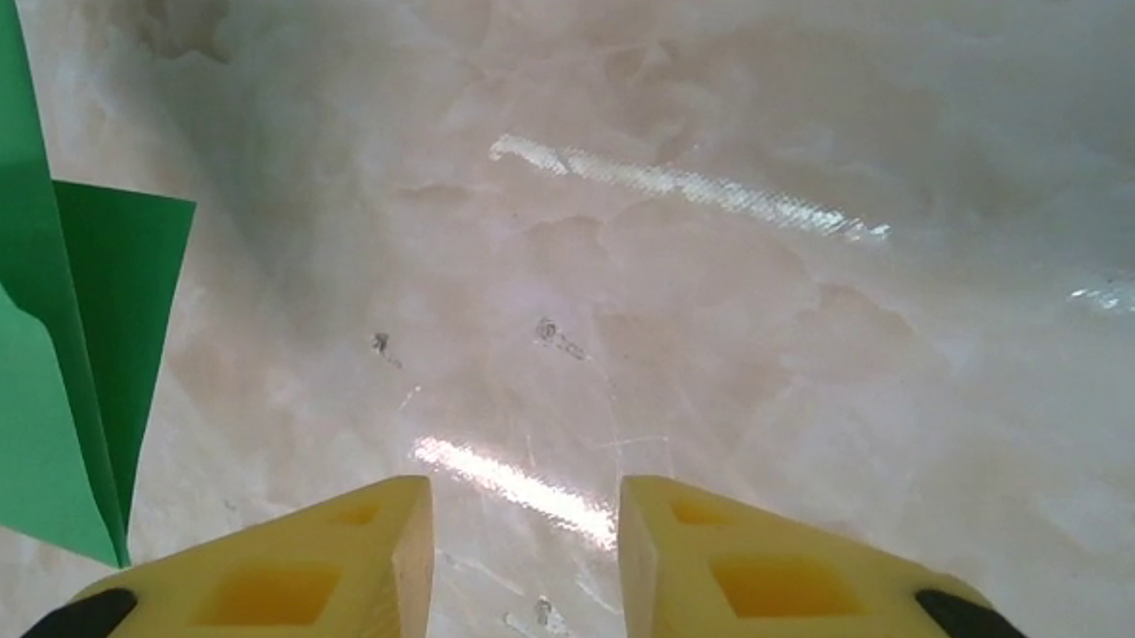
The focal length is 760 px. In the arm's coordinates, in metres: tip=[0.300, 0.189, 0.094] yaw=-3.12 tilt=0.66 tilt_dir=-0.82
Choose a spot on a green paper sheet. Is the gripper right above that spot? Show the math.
Green paper sheet: at (44, 280)
Where the gripper would land: (701, 389)
Gap right in the image ≈ -0.101 m
Gap up in the image ≈ 0.026 m
Image right, in the arm's axes = (cos(yaw), sin(yaw)) = (cos(-3.12), sin(-3.12)) = (-1.000, -0.022)
Image up, in the arm's axes = (-sin(yaw), cos(yaw)) = (0.022, -1.000)
Move = gap right * image right + gap up * image up = -0.101 * (-1.000, -0.022) + 0.026 * (0.022, -1.000) = (0.102, -0.024) m
New position = tip + move = (0.300, 0.189) + (0.102, -0.024) = (0.402, 0.165) m
Length of the move = sqrt(0.102^2 + (-0.024)^2) = 0.105 m
Lined up (within 0.02 m)? 0.105 >= 0.02, so no
